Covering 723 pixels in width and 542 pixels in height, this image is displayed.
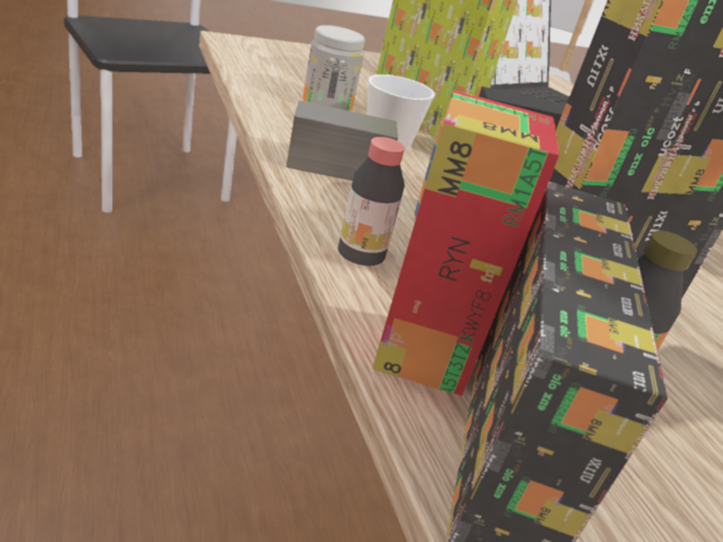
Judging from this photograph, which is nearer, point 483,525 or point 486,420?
point 483,525

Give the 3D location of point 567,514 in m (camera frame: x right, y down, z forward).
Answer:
(0.102, 0.121, 0.318)

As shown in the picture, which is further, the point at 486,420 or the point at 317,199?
the point at 317,199

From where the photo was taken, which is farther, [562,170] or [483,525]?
[562,170]

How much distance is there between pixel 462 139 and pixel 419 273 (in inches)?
3.80

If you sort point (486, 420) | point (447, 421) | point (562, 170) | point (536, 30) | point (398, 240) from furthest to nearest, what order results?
point (536, 30)
point (398, 240)
point (562, 170)
point (447, 421)
point (486, 420)

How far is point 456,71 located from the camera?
2.873 feet

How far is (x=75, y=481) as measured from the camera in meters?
1.170

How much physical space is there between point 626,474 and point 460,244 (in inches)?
7.92

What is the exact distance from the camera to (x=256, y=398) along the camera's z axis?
1.430m

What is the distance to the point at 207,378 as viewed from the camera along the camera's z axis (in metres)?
1.450

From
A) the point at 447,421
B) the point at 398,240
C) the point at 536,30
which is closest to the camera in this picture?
the point at 447,421

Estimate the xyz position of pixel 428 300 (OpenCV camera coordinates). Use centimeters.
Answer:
(4.6, 2.0, 43.9)

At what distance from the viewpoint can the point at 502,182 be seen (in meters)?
0.387

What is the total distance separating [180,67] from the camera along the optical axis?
5.895 ft

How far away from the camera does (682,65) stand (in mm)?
495

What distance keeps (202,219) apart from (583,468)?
1831 mm

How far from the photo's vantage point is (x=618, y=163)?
1.748 ft

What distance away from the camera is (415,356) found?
1.528 ft

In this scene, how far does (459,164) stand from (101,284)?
4.789 ft

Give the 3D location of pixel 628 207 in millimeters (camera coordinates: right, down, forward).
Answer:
(236, -56, 567)

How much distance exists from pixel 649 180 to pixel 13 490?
3.720 feet

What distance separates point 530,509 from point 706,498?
19.7 cm
